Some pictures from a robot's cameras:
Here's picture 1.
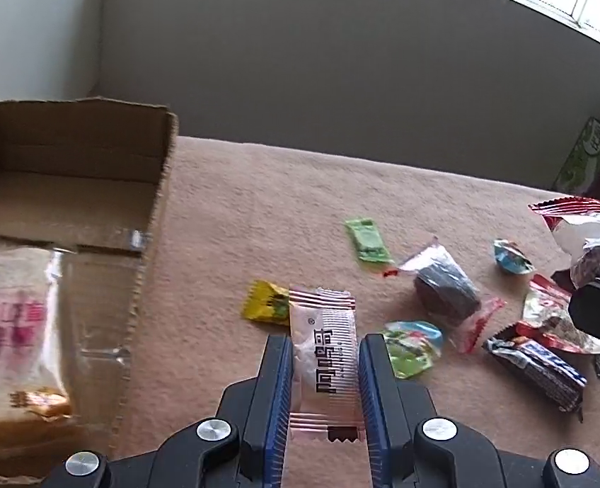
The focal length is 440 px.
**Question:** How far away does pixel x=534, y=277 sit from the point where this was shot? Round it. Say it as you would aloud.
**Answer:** thirty-three centimetres

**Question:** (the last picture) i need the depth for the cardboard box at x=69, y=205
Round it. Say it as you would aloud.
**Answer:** twenty-eight centimetres

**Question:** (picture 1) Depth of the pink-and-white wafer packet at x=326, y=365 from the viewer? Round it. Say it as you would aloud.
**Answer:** eleven centimetres

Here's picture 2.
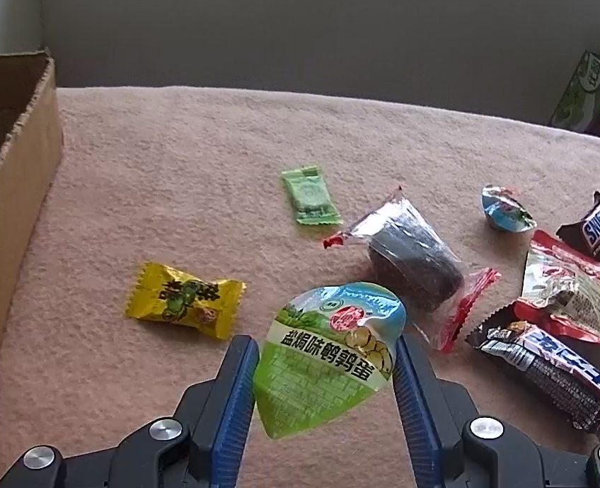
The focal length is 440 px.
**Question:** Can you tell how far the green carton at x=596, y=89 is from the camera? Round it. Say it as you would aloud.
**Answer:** seventy-six centimetres

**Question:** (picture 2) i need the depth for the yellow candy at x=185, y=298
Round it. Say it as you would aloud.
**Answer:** eighteen centimetres

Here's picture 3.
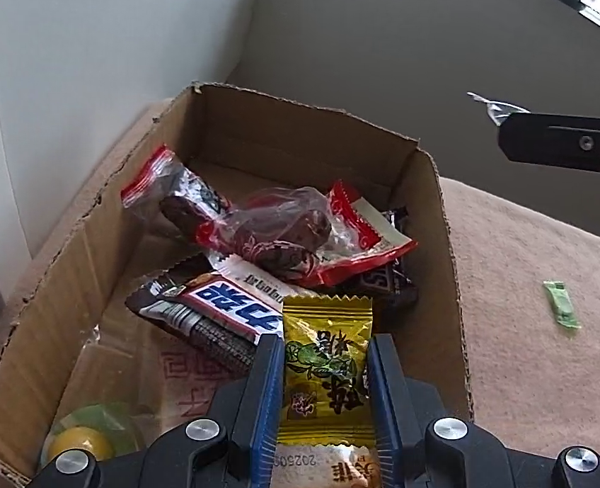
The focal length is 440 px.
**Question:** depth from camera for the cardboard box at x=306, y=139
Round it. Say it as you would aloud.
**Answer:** twenty-nine centimetres

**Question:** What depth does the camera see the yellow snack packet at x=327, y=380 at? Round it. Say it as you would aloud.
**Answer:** eleven centimetres

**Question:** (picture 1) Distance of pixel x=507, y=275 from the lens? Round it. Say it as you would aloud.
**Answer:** thirty-three centimetres

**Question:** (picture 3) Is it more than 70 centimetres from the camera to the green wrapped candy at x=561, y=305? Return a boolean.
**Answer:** false

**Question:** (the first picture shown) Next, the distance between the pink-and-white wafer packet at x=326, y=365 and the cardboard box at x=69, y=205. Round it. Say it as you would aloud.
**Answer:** twenty-five centimetres

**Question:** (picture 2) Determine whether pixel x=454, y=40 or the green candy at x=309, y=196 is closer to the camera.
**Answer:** the green candy at x=309, y=196

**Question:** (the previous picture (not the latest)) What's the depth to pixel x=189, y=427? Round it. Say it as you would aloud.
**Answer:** eight centimetres

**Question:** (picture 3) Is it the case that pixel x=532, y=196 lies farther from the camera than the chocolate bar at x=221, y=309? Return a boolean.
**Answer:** true

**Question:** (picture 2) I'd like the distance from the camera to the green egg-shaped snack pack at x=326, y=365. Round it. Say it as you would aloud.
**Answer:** eleven centimetres

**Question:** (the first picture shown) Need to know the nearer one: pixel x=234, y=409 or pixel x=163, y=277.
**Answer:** pixel x=234, y=409

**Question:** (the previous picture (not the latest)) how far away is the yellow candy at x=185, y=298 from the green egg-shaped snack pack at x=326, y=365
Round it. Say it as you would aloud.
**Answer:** nine centimetres

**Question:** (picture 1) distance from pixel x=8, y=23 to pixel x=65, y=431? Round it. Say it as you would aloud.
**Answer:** forty-three centimetres

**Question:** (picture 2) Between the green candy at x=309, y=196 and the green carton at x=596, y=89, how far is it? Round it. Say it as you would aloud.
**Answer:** eighty-eight centimetres

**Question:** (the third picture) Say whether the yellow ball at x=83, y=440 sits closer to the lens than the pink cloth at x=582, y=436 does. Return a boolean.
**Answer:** true

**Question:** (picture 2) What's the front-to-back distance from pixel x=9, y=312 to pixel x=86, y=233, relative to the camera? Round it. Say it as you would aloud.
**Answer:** four centimetres

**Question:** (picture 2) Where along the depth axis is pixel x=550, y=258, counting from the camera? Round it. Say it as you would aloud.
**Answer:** twenty-four centimetres

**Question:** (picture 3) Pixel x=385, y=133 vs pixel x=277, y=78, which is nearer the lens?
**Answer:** pixel x=385, y=133

